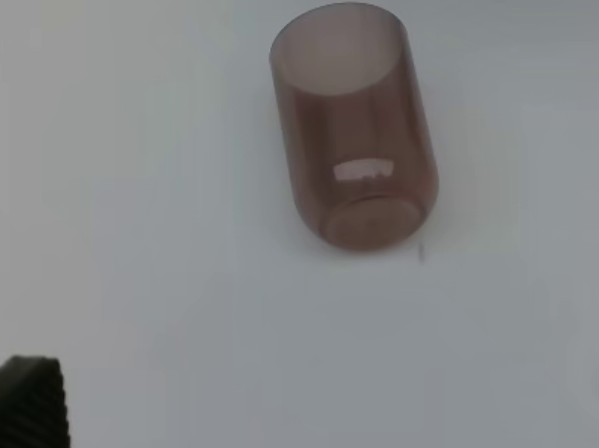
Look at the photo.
<question>What gripper opening do I need for the cup at (x=354, y=133), in cm? Digits only.</question>
<answer>6.6</answer>
<question>how long is the cup at (x=354, y=133)
Measure in cm. Digits only.</question>
<answer>11.9</answer>
<question>Depth estimate for the cup at (x=354, y=133), please. Measure in cm. Digits only.</question>
<answer>39.7</answer>
